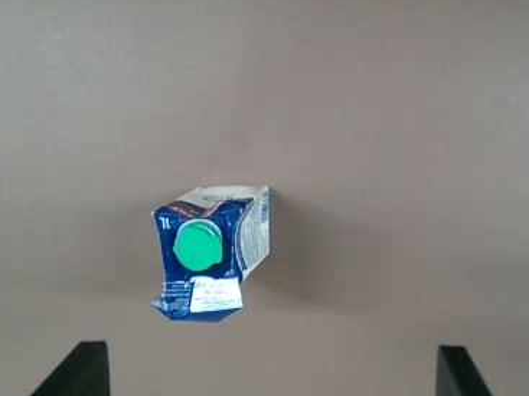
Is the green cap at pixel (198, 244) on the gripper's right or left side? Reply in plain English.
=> The side of the gripper that the green cap at pixel (198, 244) is on is the left.
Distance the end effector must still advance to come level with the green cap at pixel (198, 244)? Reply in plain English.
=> The approach depth from the fingertips to the green cap at pixel (198, 244) is about 8.1 in.
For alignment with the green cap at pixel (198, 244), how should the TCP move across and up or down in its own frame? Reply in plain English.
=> To line the gripper up with the green cap at pixel (198, 244) in its own frame, it should move 2.5 in to the left and 0.9 in down.
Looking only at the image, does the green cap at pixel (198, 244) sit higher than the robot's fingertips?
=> Yes.
